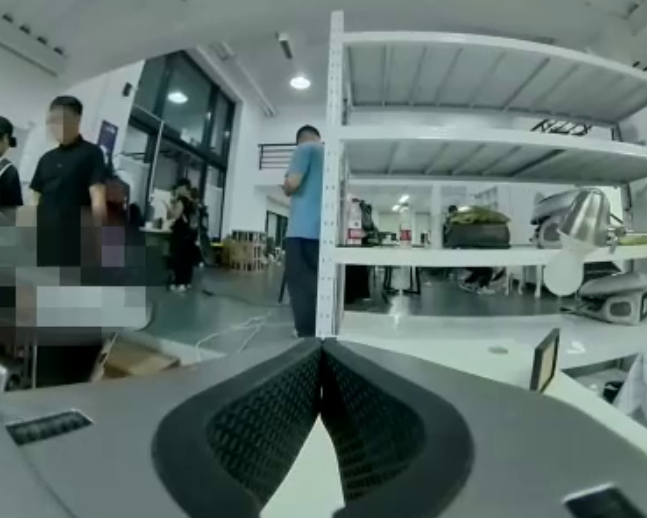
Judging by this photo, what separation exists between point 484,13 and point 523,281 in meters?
3.628

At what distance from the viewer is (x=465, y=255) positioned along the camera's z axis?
0.785m

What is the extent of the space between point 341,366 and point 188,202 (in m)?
3.491

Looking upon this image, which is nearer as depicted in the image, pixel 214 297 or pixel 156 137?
pixel 214 297

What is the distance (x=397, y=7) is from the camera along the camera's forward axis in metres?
1.262

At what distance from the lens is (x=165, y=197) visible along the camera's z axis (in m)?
4.209

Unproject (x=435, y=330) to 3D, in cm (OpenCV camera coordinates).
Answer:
(49.3, 33.2, 114.0)

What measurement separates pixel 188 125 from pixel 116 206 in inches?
109.80

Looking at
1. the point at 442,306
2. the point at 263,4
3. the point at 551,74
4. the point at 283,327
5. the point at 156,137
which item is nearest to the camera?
the point at 551,74

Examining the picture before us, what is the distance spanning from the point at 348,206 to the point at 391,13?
4.862 ft

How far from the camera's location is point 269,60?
4.236 m

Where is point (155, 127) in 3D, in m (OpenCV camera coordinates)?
(-2.888, -2.103, 3.657)

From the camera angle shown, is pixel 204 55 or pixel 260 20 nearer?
pixel 260 20

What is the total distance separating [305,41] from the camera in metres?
3.637

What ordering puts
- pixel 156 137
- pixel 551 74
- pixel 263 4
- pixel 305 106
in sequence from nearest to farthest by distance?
pixel 551 74, pixel 263 4, pixel 156 137, pixel 305 106

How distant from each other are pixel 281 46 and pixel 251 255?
13.436 ft

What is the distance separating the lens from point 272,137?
5656 mm

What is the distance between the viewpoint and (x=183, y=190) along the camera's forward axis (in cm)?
305.6

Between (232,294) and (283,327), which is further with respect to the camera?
(232,294)

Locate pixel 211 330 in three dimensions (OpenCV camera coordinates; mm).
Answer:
(-883, 592, 2047)

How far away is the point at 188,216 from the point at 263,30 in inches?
92.02

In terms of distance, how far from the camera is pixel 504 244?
1.031 metres

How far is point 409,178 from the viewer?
1381mm
